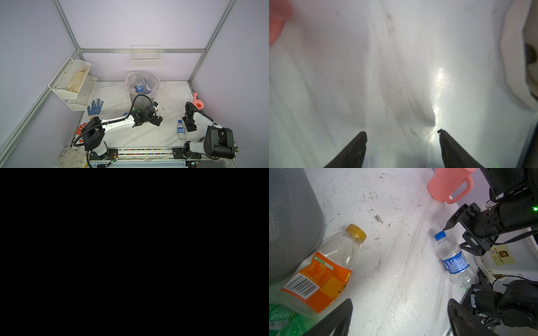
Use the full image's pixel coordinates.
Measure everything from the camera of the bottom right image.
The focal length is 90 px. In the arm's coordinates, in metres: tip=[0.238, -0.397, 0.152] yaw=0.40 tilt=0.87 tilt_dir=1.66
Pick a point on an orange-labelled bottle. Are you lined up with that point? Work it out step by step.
Orange-labelled bottle: at (324, 273)
Where the gripper would land, going straight down: (379, 295)
Offset right in the image ≈ -0.103 m
Offset up in the image ≈ 0.039 m
Image right, in the arm's axes = (cos(yaw), sin(yaw)) = (cos(0.40), sin(0.40)) = (0.921, 0.389)
Image up, in the arm's axes = (-sin(yaw), cos(yaw)) = (-0.389, 0.921)
Move = offset right × image right + offset up × image up = -0.103 × (0.921, 0.389) + 0.039 × (-0.389, 0.921) = (-0.110, -0.004) m
New position = tip + move = (0.238, -0.397) + (-0.110, -0.004) = (0.128, -0.401) m
Length of the move = √((-0.110)² + (-0.004)²) = 0.110 m
Lined up (within 0.02 m)? 0.110 ≥ 0.02, so no
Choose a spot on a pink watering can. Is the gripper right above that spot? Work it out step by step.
Pink watering can: at (448, 185)
Where the gripper would land, going straight down: (379, 295)
Offset right in the image ≈ 0.191 m
Offset up in the image ≈ 0.311 m
Image right, in the arm's axes = (cos(yaw), sin(yaw)) = (cos(0.40), sin(0.40)) = (0.921, 0.389)
Image up, in the arm's axes = (-sin(yaw), cos(yaw)) = (-0.389, 0.921)
Move = offset right × image right + offset up × image up = 0.191 × (0.921, 0.389) + 0.311 × (-0.389, 0.921) = (0.055, 0.361) m
New position = tip + move = (0.238, -0.397) + (0.055, 0.361) = (0.293, -0.036) m
Length of the move = √(0.055² + 0.361²) = 0.365 m
Lined up (within 0.02 m)? 0.365 ≥ 0.02, so no
